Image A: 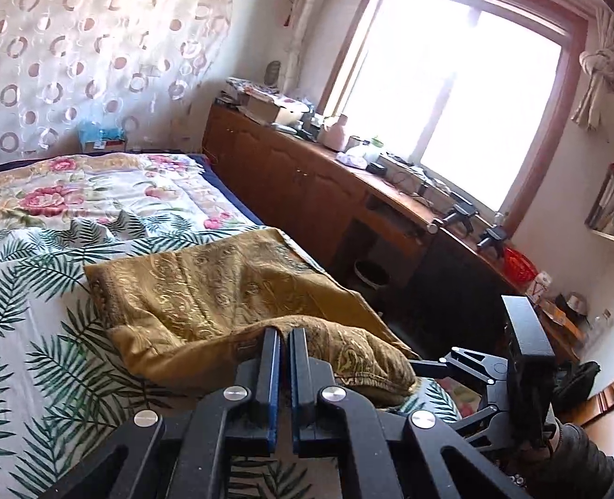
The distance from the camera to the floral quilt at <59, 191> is 757 mm.
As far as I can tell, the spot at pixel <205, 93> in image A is 1850 mm from the camera.
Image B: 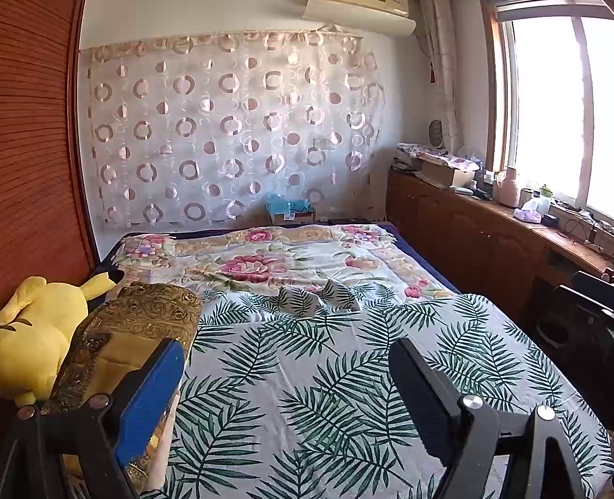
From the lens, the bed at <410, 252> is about 1376 mm away.
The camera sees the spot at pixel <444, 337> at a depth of 401 mm.
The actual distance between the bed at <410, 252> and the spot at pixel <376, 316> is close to 1016 mm.
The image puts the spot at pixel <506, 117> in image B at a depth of 1486 mm.
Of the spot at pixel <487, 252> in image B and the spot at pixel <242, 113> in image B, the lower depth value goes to the spot at pixel <487, 252> in image B.
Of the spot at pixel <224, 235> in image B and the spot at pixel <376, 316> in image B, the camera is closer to the spot at pixel <376, 316> in image B.
